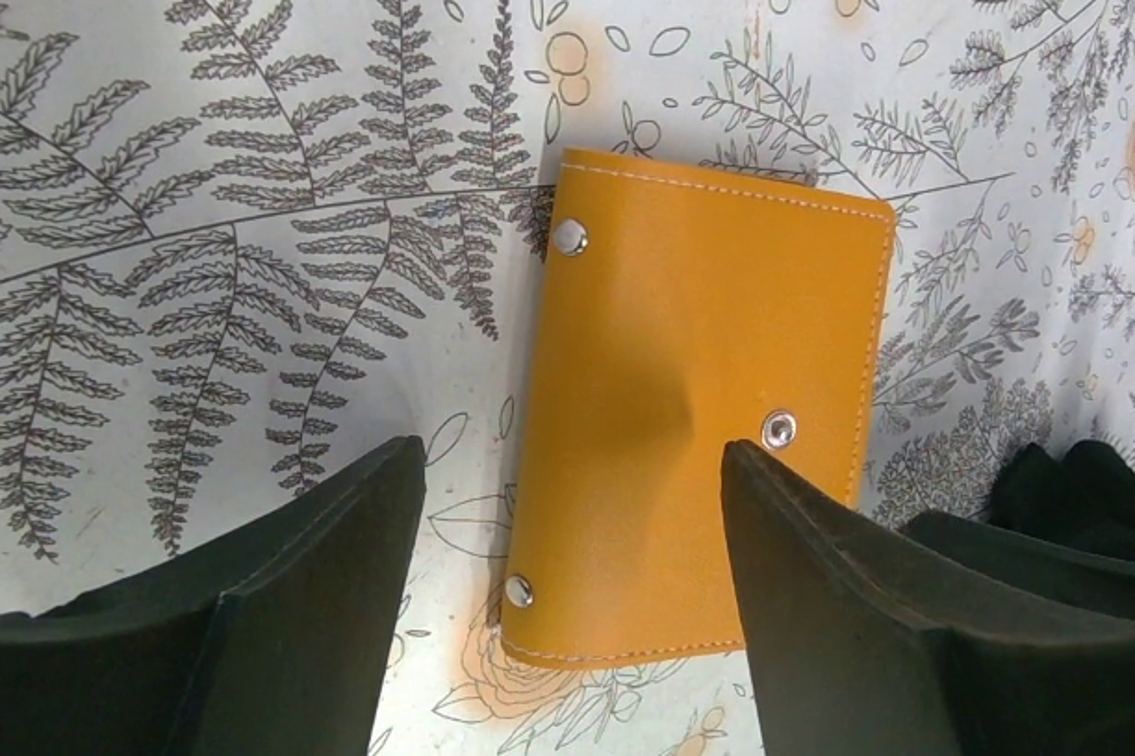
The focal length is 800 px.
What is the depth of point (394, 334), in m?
0.14
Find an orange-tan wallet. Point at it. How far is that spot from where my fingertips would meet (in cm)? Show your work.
Where the fingertips would meet: at (569, 453), depth: about 14.9 cm
Orange-tan wallet: at (711, 315), depth: about 15.8 cm
Ahead = object depth - fingertip depth = 15.8 - 14.9 = 0.9 cm
Right of the fingertips: about 2.8 cm
Down from the fingertips: about -2.6 cm
Straight-line distance = sqrt(ahead^2 + right^2 + down^2) = sqrt(0.9^2 + 2.8^2 + (-2.6)^2) = 3.9 cm
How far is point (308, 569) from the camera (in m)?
0.09
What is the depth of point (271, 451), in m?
0.14
